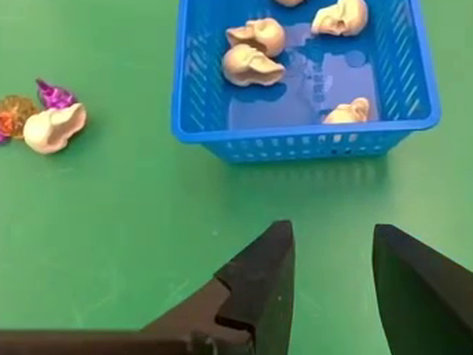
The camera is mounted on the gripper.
Q1. Which way is the blue plastic tray seen at [303, 47] from the fingertips, left or right, and how far in centimeters?
A1. 0.3 centimeters left.

Q2. What's the distance from my viewpoint to the blue plastic tray seen at [303, 47] in centimeters?
A2. 26.9 centimeters.

Q3. Vertical misalignment, gripper frame, to the blue plastic tray seen at [303, 47]: how much and which way in centimeters?
A3. 2.8 centimeters up.

